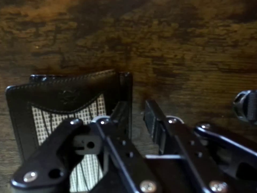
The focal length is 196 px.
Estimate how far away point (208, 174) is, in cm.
7.6
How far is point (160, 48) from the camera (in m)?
0.165
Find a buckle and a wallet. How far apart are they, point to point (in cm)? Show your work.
Buckle: pixel (252, 107), depth: about 14.1 cm
Wallet: pixel (69, 96), depth: about 15.2 cm
Offset in the image plane: about 13.3 cm
Depth offset = 15.2 - 14.1 = 1.1 cm
Distance = sqrt(offset in the image plane^2 + depth offset^2) = sqrt(13.3^2 + 1.1^2) = 13.3 cm
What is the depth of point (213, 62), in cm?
16.7
